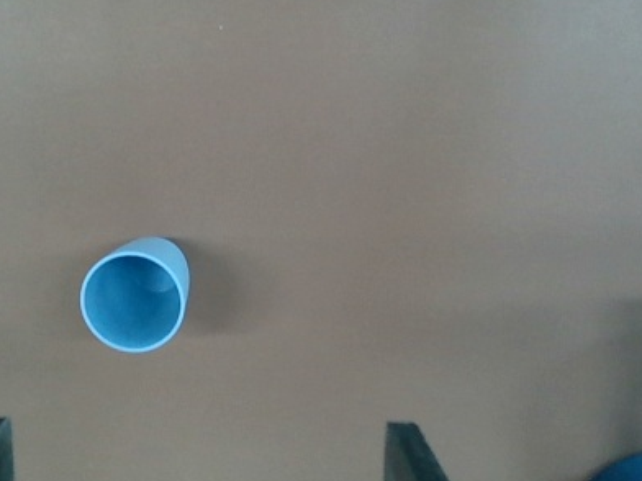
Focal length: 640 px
Input: What's the lateral misalignment of the light-blue cup at [135, 290] relative to the jaws (cm)? No need to be exact.
Output: left 8 centimeters
Input: By how much should the gripper move forward to bring its tips level with the light-blue cup at [135, 290] (cm)? No need to be exact.
Output: ~38 centimeters
